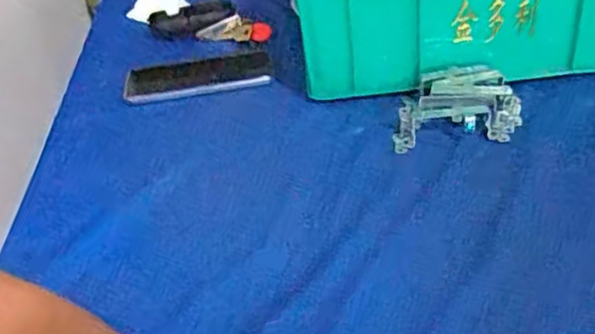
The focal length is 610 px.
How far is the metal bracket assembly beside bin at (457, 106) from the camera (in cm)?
59.0
